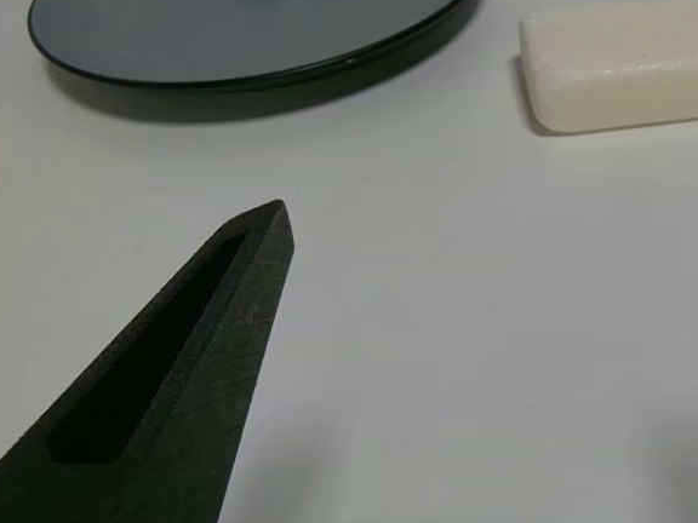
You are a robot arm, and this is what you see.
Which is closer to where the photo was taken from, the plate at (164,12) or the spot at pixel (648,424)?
Looks like the spot at pixel (648,424).
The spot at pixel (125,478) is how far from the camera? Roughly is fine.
Maybe 9 centimeters.
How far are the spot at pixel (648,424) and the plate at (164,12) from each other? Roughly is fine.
Around 34 centimeters, point to point.
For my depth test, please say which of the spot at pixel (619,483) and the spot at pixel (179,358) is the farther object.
The spot at pixel (619,483) is further.
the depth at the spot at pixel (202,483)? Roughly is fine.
Approximately 11 centimeters.
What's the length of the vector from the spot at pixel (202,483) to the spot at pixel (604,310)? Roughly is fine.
Somewhere around 18 centimeters.
